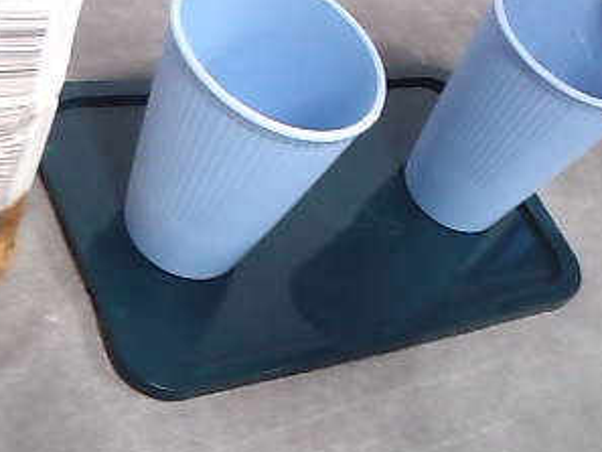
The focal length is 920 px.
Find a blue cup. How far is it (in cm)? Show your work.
Position in the image: (521, 108)
Edge pixels: (471, 41), (567, 164)
Apparent size = sqrt((567 - 471)^2 + (164 - 41)^2) = 156 px
Physical size ≈ 7.1 cm
Distance from the camera = focal length * physical size / apparent size = 920 * 7.1 / 156 = 41.9 cm
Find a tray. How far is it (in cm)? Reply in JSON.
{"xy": [359, 274], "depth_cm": 43.4}
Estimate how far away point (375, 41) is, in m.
0.532
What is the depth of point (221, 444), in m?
0.367
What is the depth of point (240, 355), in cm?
38.4
